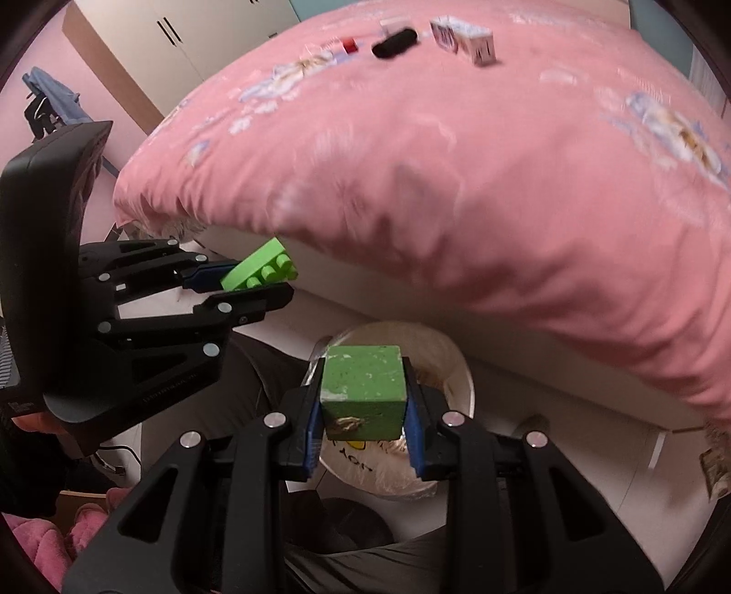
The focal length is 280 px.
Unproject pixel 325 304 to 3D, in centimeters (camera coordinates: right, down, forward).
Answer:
(-10.0, 1.1, 76.5)

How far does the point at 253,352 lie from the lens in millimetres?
359

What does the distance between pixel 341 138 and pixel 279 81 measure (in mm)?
338

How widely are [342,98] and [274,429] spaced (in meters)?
0.261

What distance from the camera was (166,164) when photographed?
317 mm

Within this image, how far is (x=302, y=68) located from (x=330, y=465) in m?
0.631

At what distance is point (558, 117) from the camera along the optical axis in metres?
0.129

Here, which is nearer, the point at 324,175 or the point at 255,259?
the point at 255,259

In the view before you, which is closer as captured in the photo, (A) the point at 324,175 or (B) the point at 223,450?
(B) the point at 223,450

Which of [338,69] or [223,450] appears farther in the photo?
[338,69]

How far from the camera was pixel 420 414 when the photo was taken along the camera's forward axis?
0.082 m

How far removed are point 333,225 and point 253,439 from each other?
6.10 inches

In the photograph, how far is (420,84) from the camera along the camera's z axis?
20.2 cm

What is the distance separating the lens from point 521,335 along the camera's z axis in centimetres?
49.0

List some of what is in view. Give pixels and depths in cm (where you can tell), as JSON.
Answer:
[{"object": "bin", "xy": [459, 379]}, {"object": "white wardrobe", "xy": [182, 37]}, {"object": "dull green cube", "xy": [362, 388], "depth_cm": 9.3}]

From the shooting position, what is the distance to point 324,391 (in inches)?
3.65

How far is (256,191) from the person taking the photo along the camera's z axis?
21.7 centimetres

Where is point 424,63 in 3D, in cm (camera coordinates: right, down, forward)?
(7.9, -29.9, 25.5)
